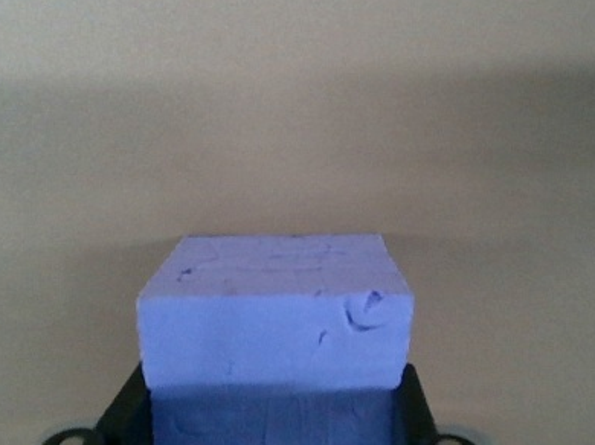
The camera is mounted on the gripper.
Is pixel [382, 340] or is pixel [186, 217] the farther one from the camera?
Pixel [186, 217]
What is the depth value of pixel [116, 156]?
0.172 m
Find out if pixel [395, 424] is farther than 0.2 m from the camera
(Y/N)
N
Nearer to camera: pixel [135, 419], or pixel [133, 323]?
Pixel [135, 419]
what depth is pixel [200, 284] at
0.142 m
How much distance lies between pixel [186, 217] and pixel [116, 156], point to point?
0.027 m
